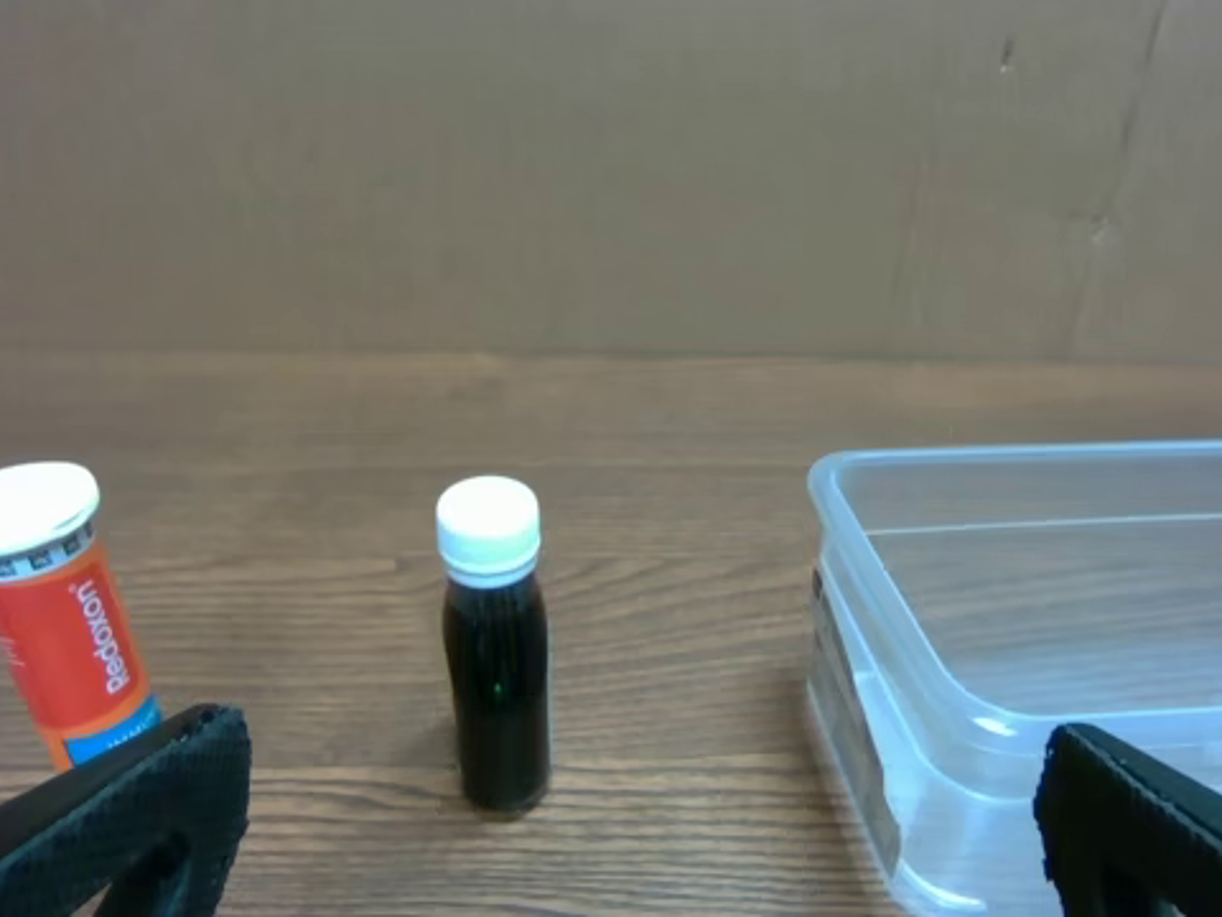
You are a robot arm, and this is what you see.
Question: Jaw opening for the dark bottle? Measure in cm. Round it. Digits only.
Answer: 3

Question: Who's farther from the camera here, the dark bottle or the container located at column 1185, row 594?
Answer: container

